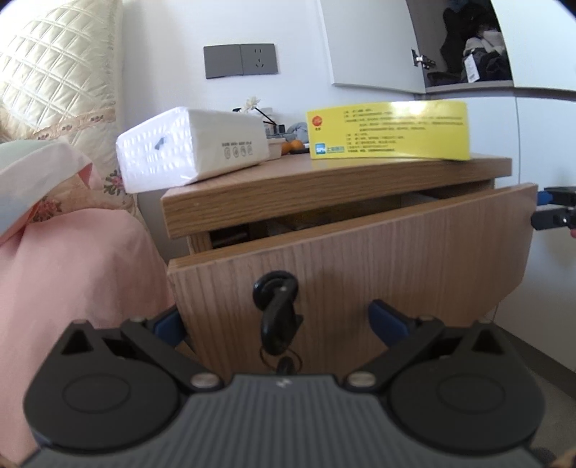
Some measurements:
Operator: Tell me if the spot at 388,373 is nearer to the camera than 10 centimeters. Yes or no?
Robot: yes
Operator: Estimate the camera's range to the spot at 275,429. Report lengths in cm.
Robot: 4.3 centimeters
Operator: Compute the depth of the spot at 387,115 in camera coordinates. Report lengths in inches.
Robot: 8.4 inches
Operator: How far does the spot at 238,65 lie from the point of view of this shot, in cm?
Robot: 51.7 centimeters
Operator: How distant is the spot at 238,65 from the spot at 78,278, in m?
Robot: 0.564 meters
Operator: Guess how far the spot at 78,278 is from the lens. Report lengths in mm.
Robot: 161 millimeters
